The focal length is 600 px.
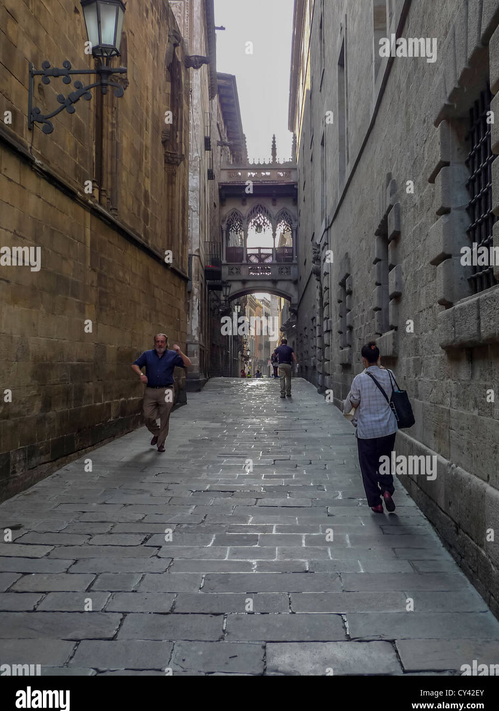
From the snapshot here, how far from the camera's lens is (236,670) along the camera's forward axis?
8.81 feet

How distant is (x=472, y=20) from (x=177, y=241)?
1195 cm

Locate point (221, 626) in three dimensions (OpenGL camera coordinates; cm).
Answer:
(-15, -141, -314)

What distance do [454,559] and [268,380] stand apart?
2390 centimetres

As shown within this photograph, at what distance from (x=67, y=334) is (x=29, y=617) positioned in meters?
4.87

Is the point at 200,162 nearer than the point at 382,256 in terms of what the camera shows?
No

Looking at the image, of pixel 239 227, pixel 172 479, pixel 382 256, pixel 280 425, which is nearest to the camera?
pixel 172 479

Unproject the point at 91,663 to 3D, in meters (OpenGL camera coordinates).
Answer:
(-0.72, -1.40, -2.74)

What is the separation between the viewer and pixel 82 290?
8.25m

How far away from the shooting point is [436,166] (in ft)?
15.6

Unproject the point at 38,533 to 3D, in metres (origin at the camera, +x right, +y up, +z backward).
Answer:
(-1.68, -1.42, -4.81)

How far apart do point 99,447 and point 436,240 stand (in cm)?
589

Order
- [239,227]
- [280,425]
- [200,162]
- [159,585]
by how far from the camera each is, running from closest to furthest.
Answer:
1. [159,585]
2. [280,425]
3. [200,162]
4. [239,227]

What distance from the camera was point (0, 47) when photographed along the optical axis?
5881mm

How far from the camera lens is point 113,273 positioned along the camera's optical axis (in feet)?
31.8

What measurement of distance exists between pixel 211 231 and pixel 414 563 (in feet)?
95.7

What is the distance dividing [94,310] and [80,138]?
2.40 m

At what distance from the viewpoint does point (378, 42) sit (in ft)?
27.9

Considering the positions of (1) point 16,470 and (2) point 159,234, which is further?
(2) point 159,234

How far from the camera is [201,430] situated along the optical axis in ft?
35.8

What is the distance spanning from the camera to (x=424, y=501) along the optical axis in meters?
5.26

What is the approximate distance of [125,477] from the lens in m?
6.87

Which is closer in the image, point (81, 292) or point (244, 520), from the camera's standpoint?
point (244, 520)
